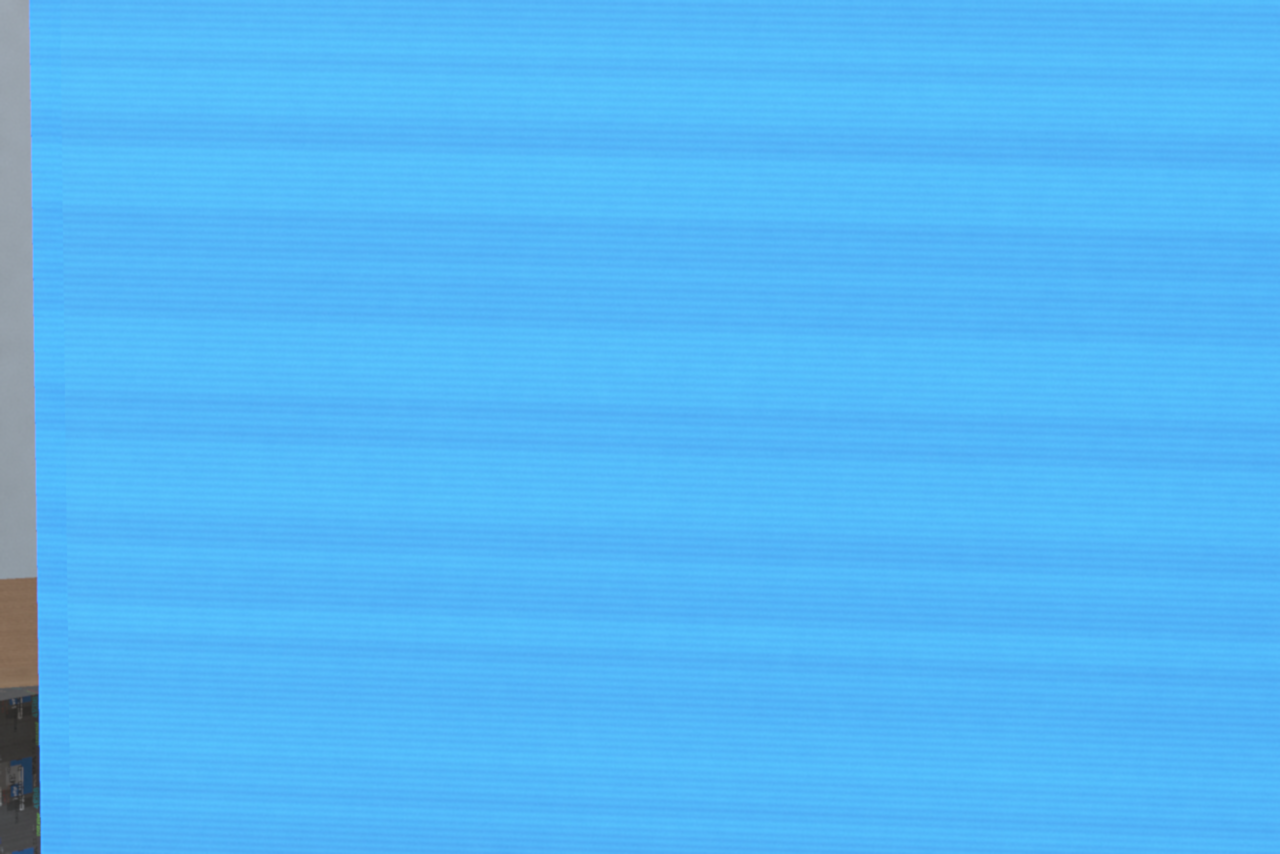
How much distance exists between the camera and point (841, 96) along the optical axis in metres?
0.198

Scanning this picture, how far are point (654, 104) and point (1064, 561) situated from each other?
0.152ft

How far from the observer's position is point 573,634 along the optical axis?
20.5 cm

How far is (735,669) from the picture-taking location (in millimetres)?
205

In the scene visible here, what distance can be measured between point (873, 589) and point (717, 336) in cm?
2.3

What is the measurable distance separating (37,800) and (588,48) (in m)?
1.808

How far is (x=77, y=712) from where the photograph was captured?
0.209 meters

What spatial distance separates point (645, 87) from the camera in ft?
0.652

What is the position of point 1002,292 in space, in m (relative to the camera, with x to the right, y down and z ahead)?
(0.027, -0.010, 0.199)

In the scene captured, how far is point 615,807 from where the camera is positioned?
0.678ft

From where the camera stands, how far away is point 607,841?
20.7cm

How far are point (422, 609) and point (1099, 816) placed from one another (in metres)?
0.054

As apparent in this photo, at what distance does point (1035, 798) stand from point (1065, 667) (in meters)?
0.011

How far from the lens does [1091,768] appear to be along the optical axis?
0.204 metres

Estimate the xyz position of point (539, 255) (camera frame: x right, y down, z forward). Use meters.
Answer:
(-0.008, -0.013, 0.201)

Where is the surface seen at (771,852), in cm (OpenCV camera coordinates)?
(1.0, 3.3, 20.6)

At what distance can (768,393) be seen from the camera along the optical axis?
0.201 metres

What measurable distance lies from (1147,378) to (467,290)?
5.2cm
